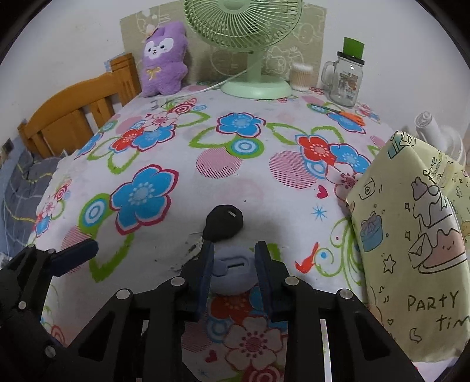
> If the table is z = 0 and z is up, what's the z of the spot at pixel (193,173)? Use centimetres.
0.0cm
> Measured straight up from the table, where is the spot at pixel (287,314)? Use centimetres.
5.3cm
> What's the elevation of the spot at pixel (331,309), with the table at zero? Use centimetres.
5.6cm
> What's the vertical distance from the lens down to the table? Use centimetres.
13.5cm
